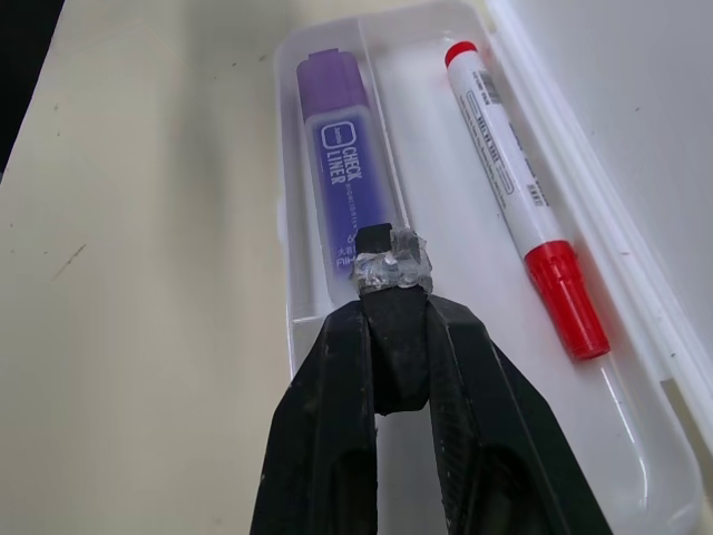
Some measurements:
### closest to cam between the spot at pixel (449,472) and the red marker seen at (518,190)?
The spot at pixel (449,472)

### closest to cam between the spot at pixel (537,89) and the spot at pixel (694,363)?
The spot at pixel (694,363)

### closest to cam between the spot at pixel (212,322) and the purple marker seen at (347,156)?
The purple marker seen at (347,156)

